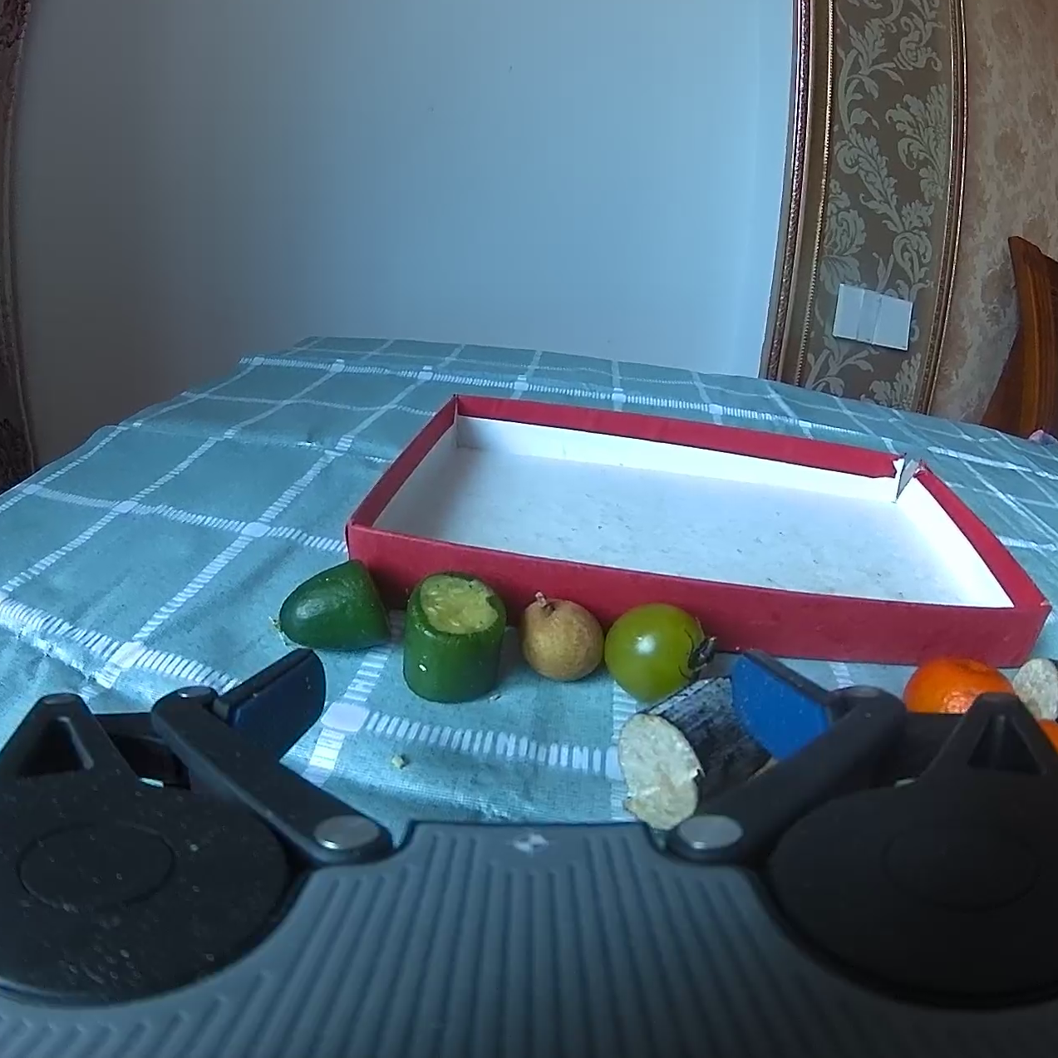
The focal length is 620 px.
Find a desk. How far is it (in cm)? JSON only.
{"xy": [134, 511], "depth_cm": 28.6}
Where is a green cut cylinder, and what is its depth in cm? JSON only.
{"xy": [455, 645], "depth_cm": 18.7}
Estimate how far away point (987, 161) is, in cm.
84.8
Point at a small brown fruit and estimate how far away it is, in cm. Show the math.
Pixel: (558, 642)
Edge pixels: (521, 628), (603, 652)
Size in pixels = sqrt((603 - 521)^2 + (652 - 628)^2) = 85 px
True size ≈ 2.9 cm
Depth = focal length * true size / size in pixels = 620 * 2.9 / 85 = 21.2 cm
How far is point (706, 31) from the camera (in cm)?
71.3
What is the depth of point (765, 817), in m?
0.06
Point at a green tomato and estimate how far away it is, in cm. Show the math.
Pixel: (655, 649)
Edge pixels: (632, 696), (668, 604)
Size in pixels = sqrt((668 - 632)^2 + (696 - 604)^2) = 99 px
True size ≈ 3.3 cm
Depth = focal length * true size / size in pixels = 620 * 3.3 / 99 = 20.7 cm
